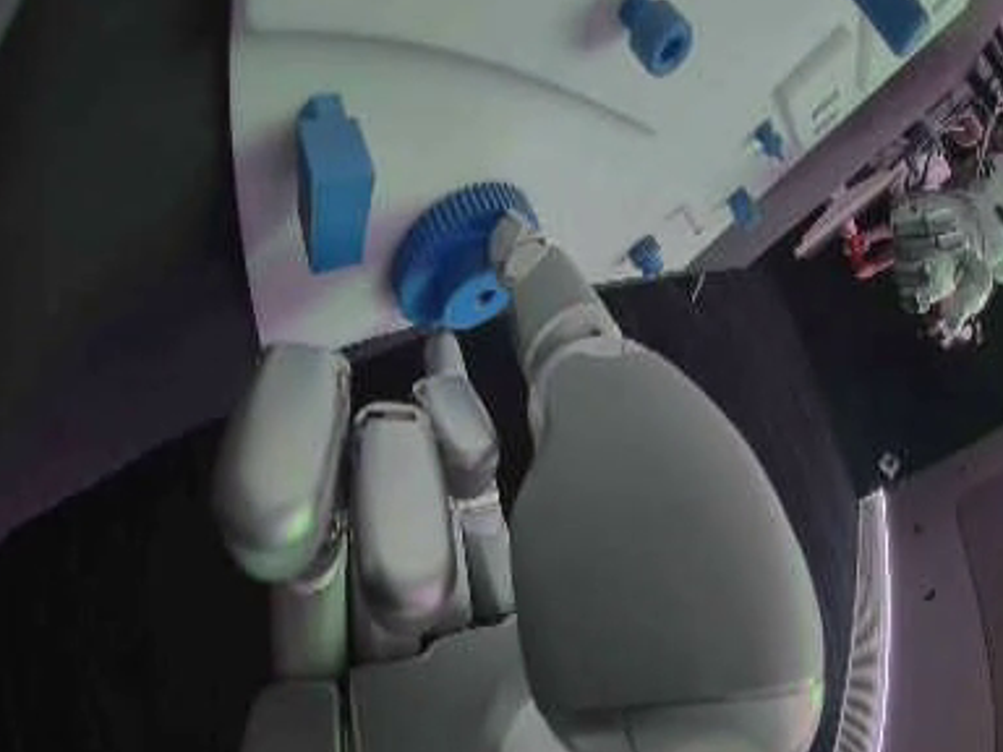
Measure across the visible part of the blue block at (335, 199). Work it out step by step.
Real size ~ 3.1 cm
Opposite edges: (335, 95), (335, 270)
Size in the image = 270 - 95 = 175 px
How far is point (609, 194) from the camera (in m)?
0.154
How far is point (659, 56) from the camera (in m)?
0.060
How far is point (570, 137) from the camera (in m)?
0.107
